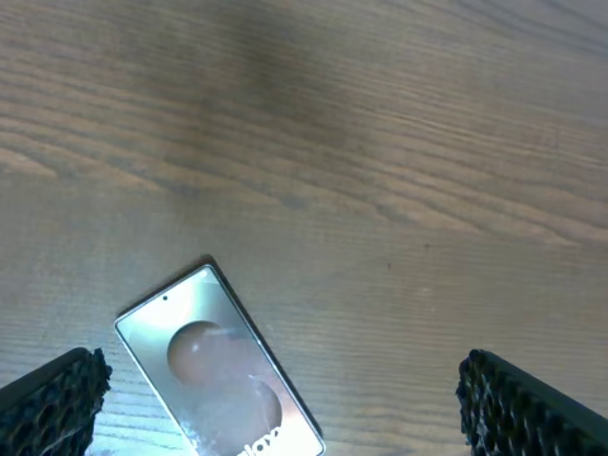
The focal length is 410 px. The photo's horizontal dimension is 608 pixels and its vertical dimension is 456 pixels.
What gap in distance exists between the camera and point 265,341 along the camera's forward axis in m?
0.304

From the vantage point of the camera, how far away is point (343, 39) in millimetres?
346

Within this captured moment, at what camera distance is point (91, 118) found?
0.935ft

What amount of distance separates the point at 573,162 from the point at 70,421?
0.451 m

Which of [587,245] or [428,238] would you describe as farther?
[587,245]

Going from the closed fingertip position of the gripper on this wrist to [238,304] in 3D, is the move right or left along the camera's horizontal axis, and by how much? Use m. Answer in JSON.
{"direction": "left", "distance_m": 0.043}

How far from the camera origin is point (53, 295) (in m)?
0.268

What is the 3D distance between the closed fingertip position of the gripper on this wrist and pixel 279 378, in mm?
220

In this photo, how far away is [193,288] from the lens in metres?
0.283

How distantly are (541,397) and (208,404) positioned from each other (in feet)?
0.850

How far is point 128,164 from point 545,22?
410mm

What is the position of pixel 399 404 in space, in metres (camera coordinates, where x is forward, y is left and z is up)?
(0.328, -0.075, -0.140)

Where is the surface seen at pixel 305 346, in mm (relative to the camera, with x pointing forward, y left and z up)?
(312, -1, -90)

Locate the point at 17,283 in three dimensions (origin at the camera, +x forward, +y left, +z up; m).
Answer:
(0.262, 0.191, -0.037)

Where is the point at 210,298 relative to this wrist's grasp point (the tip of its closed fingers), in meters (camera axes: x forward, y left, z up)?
(0.191, 0.060, -0.015)

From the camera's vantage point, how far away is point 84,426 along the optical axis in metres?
0.088

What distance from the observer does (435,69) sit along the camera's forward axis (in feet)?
1.206

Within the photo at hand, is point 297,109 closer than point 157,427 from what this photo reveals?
No

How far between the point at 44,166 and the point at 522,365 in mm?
411

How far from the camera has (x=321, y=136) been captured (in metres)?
0.332

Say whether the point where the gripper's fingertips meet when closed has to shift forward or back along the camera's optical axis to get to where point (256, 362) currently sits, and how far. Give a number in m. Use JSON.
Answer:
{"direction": "forward", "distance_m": 0.202}

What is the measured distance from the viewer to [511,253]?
0.370 metres

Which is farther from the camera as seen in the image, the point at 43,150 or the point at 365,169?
the point at 365,169

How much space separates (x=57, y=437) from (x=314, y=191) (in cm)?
26.3

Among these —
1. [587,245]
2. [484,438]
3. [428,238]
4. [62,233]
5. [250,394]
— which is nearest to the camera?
[484,438]

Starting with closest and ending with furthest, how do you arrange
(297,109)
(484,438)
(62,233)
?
1. (484,438)
2. (62,233)
3. (297,109)

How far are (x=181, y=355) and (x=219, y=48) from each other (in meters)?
0.231
